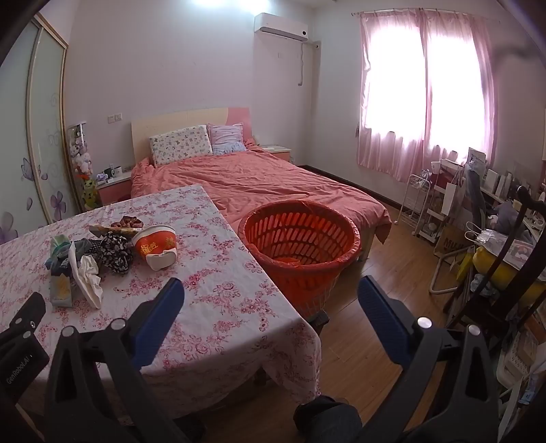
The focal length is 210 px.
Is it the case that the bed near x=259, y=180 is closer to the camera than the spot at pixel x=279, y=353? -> No
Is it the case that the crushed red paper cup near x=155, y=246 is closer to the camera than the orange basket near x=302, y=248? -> Yes
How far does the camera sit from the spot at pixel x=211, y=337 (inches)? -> Approximately 8.9in
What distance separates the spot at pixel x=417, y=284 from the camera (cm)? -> Approximately 121.8cm
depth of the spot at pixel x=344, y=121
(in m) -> Approximately 2.615m
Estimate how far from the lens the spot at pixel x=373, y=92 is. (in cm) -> Approximately 202.8cm
